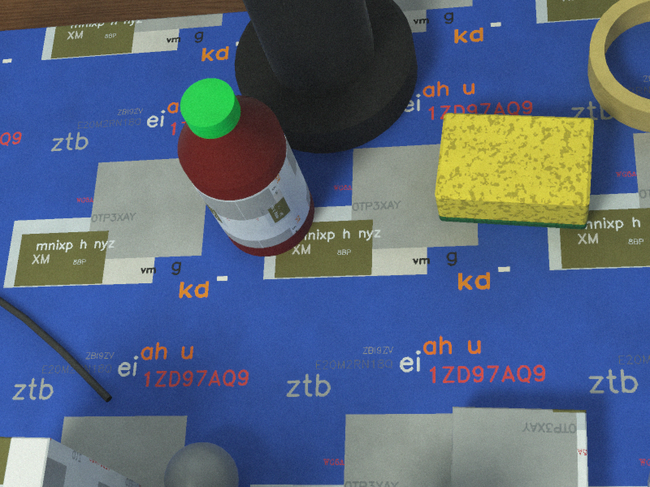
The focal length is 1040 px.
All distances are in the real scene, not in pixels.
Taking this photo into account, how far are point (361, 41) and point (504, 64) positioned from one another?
4.32 inches

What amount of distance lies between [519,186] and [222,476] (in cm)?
24.2

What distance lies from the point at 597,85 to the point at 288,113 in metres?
0.197

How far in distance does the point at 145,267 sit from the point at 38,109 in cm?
15.8

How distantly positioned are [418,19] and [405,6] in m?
0.015

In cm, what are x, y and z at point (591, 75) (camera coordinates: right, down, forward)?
(17.0, -10.8, 66.4)

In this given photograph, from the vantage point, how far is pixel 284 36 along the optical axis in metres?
0.611

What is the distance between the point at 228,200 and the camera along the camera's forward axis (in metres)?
0.592

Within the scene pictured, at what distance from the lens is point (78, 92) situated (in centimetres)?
74.8

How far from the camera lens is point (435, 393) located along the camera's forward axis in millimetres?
615

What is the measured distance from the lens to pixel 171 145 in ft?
2.350

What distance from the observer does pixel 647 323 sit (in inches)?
23.95

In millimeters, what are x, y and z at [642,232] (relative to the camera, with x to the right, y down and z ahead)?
(193, -7, 631)

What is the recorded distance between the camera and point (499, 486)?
56.0cm

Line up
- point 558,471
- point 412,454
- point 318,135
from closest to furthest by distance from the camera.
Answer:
point 558,471, point 412,454, point 318,135

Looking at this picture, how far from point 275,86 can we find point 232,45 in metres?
0.080

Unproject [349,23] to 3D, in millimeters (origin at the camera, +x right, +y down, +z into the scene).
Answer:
(15, -131, 617)

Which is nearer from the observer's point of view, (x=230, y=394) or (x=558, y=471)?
(x=558, y=471)

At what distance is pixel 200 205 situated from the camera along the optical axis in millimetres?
694

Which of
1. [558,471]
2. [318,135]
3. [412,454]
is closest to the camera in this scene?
[558,471]

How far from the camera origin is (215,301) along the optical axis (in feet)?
2.179

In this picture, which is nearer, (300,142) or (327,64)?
(327,64)

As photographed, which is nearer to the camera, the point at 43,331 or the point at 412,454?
the point at 412,454
